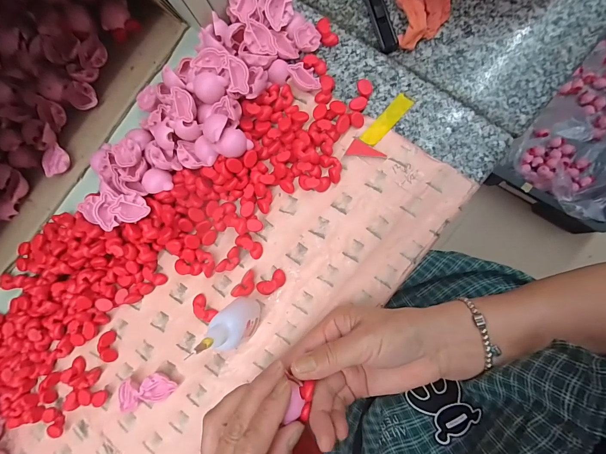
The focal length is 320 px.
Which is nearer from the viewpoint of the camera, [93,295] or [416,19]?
[416,19]

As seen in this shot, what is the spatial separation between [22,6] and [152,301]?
0.363 m

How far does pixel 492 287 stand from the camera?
0.384m

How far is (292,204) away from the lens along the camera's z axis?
0.327 metres

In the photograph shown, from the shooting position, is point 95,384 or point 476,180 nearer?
point 476,180

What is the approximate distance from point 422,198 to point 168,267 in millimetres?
273

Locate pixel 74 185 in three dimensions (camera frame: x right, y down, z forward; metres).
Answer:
(-0.259, -0.047, 0.364)

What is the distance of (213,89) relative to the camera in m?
0.305

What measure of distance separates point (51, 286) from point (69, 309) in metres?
0.032

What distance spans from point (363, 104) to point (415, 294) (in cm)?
22.9

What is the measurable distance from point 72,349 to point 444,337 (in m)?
0.385

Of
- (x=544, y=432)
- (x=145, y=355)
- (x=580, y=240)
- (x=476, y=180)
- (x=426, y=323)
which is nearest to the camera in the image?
(x=544, y=432)

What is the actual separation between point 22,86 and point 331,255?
39.3cm

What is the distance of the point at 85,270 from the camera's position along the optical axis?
1.132 feet

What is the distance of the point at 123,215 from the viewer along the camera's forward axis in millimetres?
315

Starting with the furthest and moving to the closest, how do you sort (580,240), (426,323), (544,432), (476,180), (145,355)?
(580,240) > (145,355) > (476,180) > (426,323) > (544,432)

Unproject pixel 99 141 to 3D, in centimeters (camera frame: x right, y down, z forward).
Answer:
(-23.0, -9.7, 36.3)

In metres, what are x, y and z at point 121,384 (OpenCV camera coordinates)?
(-0.191, 0.166, 0.337)

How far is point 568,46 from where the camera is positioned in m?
0.309

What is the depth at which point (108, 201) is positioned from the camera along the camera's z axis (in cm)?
31.8

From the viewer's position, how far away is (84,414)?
1.146 feet

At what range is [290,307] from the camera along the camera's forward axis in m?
0.320

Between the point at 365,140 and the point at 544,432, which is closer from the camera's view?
the point at 544,432
